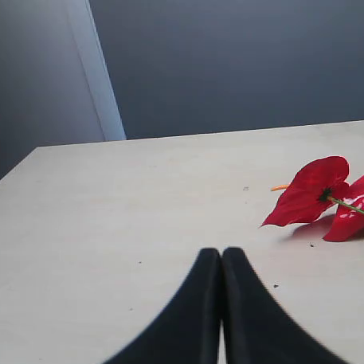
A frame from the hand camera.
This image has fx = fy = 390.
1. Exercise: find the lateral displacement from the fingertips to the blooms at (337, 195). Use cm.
It's 12.9 cm right.
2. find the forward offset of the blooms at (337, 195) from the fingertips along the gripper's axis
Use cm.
Something like 28.8 cm.
